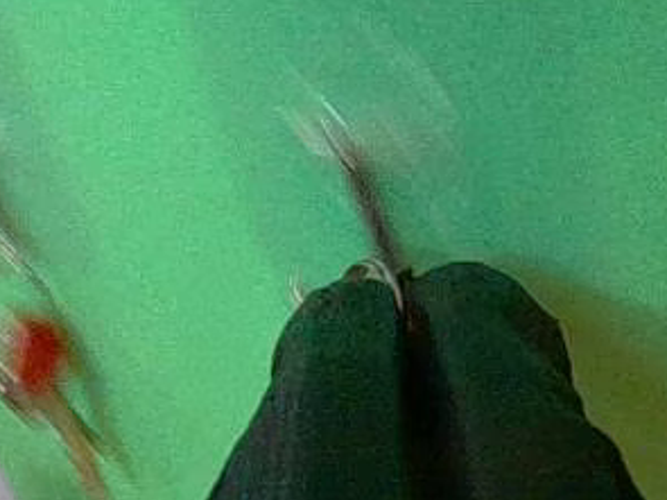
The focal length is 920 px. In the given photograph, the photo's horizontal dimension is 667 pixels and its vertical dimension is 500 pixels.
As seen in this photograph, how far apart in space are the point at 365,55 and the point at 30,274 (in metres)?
0.117

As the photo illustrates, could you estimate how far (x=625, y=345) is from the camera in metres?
0.090

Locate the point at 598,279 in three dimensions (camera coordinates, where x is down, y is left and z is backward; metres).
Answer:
(0.003, -0.025, -0.088)

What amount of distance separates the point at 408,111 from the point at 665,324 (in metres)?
0.032

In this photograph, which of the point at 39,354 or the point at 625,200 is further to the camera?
the point at 39,354

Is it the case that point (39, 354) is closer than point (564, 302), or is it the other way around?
point (564, 302)

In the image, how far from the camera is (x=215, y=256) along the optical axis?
13.0 centimetres

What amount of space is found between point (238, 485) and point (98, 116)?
7.8 centimetres

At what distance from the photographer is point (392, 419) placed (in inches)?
2.94

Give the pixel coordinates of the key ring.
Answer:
(356, 173)

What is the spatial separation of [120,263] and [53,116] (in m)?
0.027

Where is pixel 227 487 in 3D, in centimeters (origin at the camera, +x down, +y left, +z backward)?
(1.8, 0.8, -6.9)

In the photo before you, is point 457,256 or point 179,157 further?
point 179,157

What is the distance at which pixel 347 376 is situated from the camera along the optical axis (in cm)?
7.9

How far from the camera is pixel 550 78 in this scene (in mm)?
79

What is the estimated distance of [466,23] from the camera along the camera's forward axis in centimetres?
8.1

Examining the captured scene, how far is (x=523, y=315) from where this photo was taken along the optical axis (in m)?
0.091

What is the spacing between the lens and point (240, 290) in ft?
0.428
